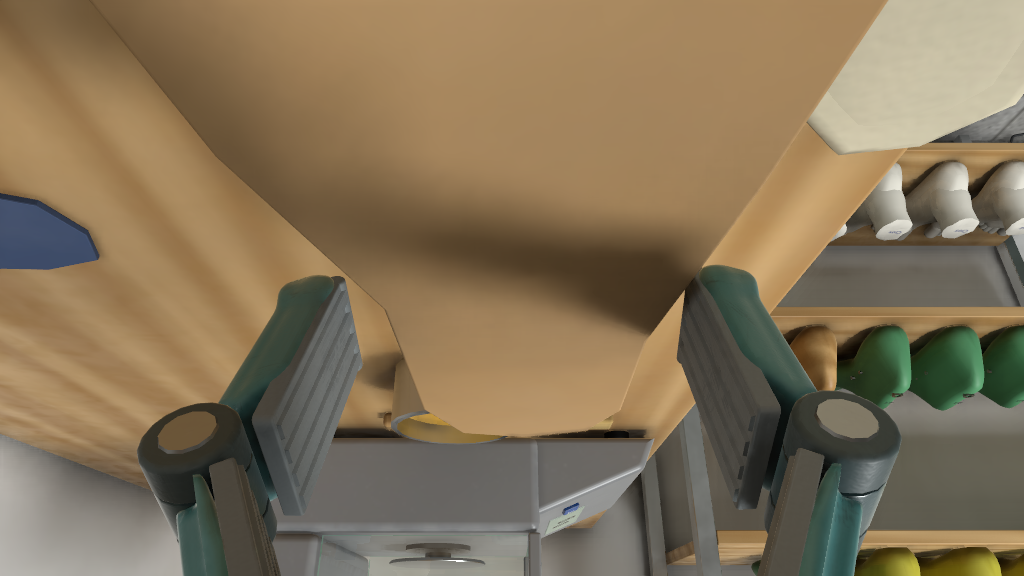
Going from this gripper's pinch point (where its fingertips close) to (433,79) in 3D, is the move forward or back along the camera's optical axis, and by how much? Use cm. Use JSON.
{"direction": "back", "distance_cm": 5.9}

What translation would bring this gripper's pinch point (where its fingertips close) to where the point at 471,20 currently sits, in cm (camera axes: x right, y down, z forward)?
(-0.5, -4.0, -6.6)

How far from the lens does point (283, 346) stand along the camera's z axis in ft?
0.378

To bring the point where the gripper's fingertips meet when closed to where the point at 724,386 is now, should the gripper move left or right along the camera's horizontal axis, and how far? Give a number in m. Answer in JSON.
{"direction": "right", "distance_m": 0.037}

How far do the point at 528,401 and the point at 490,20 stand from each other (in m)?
0.135

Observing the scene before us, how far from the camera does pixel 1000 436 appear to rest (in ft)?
3.979

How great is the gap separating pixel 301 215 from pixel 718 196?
6.6cm

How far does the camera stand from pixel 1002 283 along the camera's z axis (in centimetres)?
136.7

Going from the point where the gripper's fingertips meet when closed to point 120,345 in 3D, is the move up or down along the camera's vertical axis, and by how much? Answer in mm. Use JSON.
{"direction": "down", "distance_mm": 24}

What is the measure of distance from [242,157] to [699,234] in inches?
2.86

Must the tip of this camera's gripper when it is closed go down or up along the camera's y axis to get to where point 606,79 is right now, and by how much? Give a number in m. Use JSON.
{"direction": "up", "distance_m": 0.036}

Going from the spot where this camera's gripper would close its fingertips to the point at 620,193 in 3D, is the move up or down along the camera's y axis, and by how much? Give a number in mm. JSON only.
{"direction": "up", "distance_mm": 25}

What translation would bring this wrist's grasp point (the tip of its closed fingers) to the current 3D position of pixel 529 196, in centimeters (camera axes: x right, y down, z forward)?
(0.2, -2.5, -3.8)

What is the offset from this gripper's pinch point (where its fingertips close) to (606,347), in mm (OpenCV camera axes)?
(22, 3, 16)

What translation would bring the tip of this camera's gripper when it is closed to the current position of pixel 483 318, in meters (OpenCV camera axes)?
(-0.007, -0.004, 0.001)

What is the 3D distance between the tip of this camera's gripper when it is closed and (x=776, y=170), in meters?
0.152

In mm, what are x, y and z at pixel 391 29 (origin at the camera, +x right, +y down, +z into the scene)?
(-13, -29, 71)

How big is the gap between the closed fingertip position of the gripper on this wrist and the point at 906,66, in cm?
11.6

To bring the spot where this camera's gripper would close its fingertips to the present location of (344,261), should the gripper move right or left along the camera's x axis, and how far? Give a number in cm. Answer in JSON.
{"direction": "left", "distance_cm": 3.1}

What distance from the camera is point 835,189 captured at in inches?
9.82
